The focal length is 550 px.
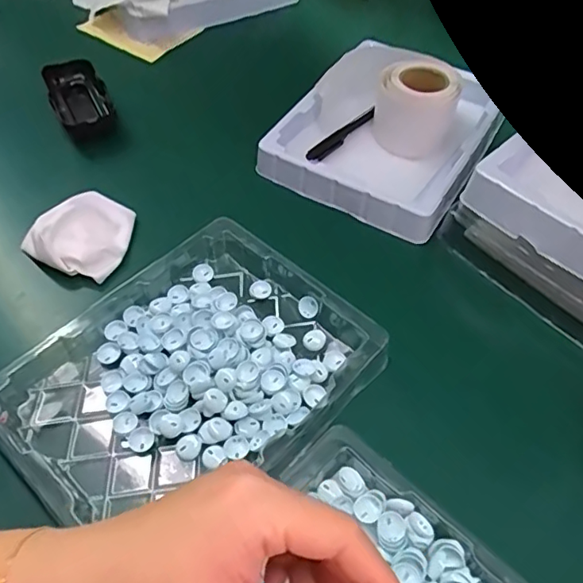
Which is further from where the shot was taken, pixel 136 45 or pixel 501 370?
pixel 136 45

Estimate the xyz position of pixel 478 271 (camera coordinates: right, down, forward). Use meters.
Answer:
(0.154, -0.017, 0.455)

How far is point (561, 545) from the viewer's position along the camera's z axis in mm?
402

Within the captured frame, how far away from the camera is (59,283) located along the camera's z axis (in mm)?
441

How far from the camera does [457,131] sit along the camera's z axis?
529 mm

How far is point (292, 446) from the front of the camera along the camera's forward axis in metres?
0.349

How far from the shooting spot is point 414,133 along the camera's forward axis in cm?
50.9

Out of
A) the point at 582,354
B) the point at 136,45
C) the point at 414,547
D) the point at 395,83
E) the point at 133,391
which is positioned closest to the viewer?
the point at 414,547

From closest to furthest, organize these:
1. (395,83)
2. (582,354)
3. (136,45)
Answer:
(582,354) < (395,83) < (136,45)

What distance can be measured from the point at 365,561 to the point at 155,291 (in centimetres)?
26.2

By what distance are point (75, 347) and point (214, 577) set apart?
240 mm

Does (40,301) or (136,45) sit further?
(136,45)

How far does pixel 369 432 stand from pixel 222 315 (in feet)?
0.548

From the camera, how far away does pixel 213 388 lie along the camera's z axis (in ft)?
1.160

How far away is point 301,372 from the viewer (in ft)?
1.221

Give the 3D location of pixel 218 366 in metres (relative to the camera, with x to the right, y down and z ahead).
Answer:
(-0.048, 0.049, 0.364)

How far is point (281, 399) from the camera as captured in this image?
35.9 cm

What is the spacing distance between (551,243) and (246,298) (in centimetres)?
22.3

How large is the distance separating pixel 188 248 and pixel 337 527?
0.899ft

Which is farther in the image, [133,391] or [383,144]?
[383,144]

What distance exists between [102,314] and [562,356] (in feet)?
1.117

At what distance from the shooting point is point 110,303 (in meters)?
0.392

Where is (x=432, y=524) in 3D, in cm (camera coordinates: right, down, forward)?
(7.9, 13.1, 31.1)
